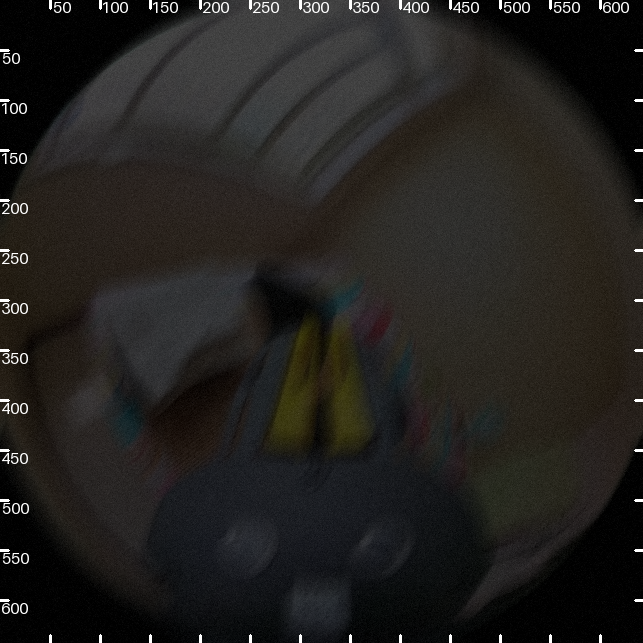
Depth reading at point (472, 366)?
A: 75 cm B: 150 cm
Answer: B
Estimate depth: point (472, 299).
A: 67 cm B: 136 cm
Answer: B
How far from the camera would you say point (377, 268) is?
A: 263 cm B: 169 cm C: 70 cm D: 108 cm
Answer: B
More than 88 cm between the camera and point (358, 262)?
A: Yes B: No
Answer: A
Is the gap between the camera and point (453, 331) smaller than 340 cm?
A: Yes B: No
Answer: A
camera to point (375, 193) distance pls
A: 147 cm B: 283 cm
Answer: A
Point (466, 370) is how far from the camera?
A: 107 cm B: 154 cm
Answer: B
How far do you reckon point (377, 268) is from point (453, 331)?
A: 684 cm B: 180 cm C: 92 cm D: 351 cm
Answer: C
